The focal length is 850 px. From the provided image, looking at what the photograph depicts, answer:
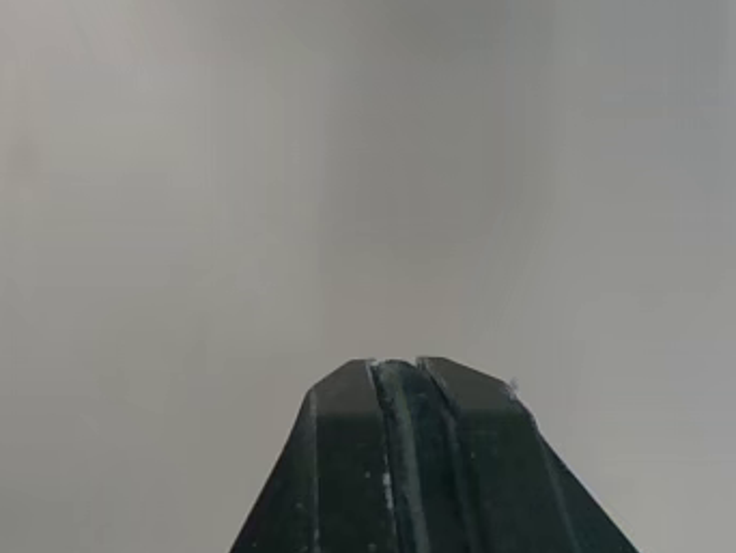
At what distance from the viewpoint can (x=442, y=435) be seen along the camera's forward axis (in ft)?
0.237

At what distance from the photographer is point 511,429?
73 mm

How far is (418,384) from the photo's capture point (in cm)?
7.9

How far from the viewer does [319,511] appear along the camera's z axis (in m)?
0.064

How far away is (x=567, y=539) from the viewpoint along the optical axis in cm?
6.4

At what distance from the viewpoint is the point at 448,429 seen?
73 mm

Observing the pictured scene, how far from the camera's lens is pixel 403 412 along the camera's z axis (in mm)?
75
